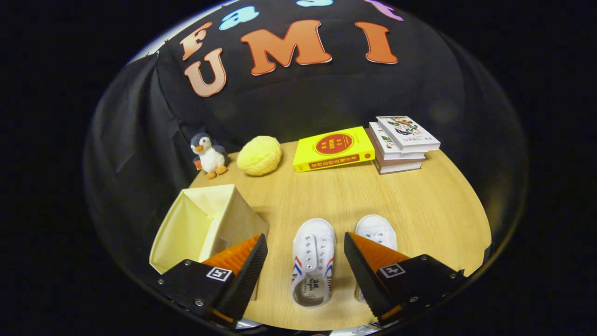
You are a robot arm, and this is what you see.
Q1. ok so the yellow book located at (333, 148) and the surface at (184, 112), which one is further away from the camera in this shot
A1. surface at (184, 112)

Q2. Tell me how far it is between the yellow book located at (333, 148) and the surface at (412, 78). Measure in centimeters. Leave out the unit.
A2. 59.9

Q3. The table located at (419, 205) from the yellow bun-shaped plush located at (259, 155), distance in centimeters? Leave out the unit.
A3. 51.6

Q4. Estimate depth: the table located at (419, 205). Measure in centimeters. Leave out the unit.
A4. 30.5

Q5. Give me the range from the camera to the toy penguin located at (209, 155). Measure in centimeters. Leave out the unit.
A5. 58.9

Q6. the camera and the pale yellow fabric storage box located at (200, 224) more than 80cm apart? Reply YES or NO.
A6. NO

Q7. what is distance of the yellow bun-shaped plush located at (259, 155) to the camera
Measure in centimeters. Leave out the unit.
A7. 49.8

